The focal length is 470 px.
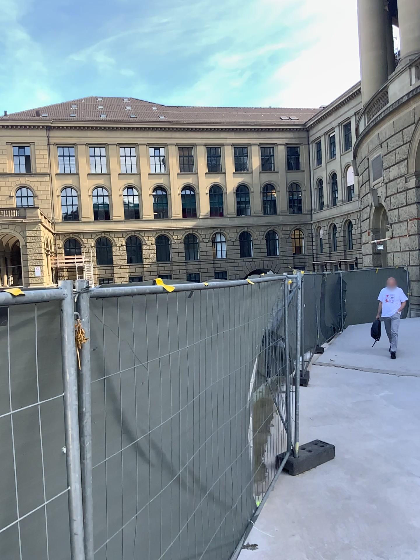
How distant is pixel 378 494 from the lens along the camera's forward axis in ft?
13.3

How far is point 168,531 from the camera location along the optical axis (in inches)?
101

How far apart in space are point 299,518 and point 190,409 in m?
1.52

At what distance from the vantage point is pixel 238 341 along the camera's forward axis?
3.82 meters

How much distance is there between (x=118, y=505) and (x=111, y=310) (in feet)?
2.38

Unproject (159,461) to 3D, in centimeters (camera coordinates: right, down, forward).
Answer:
(-25, 94, 234)

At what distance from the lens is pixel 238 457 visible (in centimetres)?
370

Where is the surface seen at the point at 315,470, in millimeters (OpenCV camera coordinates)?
(1031, 1912, 4527)

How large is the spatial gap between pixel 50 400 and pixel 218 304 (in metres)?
1.51

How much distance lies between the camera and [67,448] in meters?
1.47

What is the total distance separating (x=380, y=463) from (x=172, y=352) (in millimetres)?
3193

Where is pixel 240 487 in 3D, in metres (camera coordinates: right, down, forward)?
(0.24, 1.65, 3.59)

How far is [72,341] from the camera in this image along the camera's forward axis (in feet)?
4.96

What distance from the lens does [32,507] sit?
1.71 metres

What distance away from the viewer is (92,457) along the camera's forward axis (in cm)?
195

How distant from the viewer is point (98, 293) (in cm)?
167

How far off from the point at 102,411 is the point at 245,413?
2.27m
